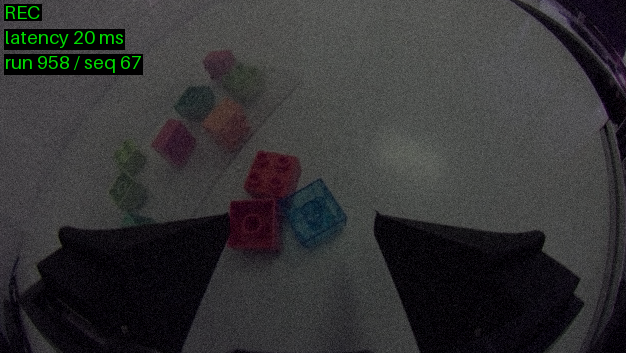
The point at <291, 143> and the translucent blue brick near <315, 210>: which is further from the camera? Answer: The point at <291, 143>, by depth.
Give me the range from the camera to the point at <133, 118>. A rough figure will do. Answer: Roughly 9 cm from the viewpoint.
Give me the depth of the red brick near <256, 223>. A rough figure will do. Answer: About 15 cm from the camera.
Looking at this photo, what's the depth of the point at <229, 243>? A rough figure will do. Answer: It's about 13 cm away.
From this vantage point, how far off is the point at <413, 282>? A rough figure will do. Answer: It's 7 cm away.
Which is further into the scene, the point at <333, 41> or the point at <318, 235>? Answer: The point at <333, 41>.
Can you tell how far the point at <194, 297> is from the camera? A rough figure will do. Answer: About 7 cm from the camera.
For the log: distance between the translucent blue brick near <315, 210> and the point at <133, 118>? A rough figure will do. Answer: About 12 cm, straight-line.
